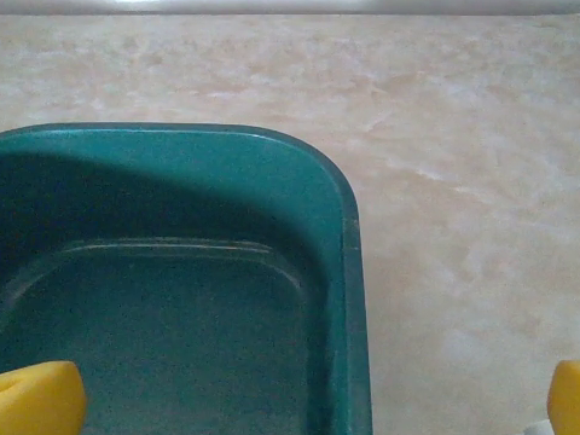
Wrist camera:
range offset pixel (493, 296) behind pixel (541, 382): 2.8 centimetres
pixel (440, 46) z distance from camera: 37.1 centimetres
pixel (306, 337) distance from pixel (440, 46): 28.2 centimetres
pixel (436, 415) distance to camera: 17.4 centimetres
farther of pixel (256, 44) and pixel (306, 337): pixel (256, 44)
